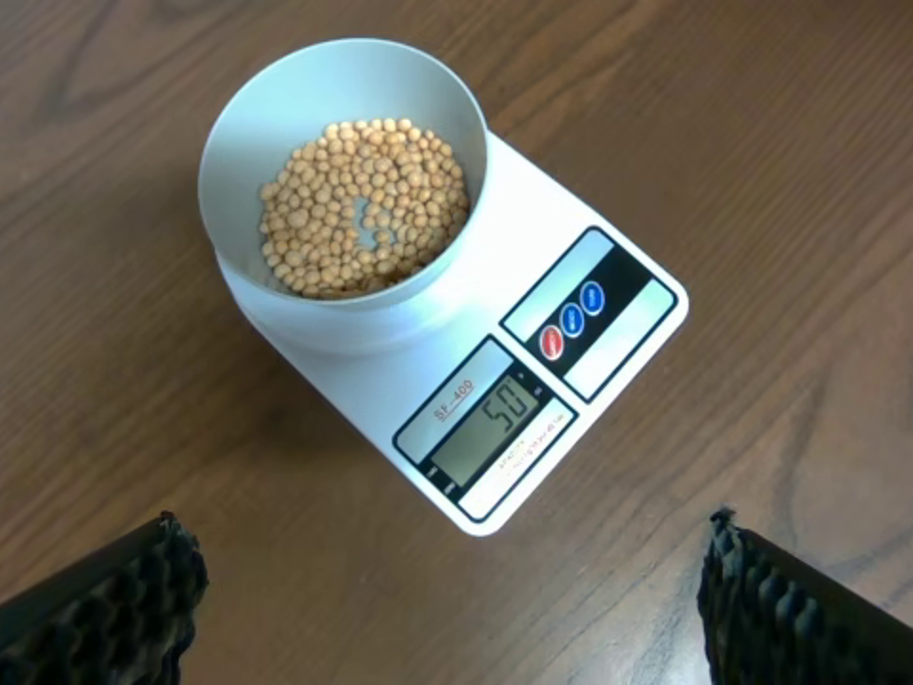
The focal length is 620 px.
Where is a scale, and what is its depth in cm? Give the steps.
Pixel: (537, 210)
Edge pixels: (236, 95), (591, 426)
Span in the image = √((591 - 236)² + (426 - 95)²) = 485 px
True span ≈ 21.5 cm
Depth = focal length × true span / span in the image = 620 × 21.5 / 485 = 27.5 cm
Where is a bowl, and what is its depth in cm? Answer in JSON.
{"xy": [231, 143], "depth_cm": 27.0}
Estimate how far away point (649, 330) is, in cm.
28.8
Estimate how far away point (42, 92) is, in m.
0.38
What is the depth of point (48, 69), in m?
0.38
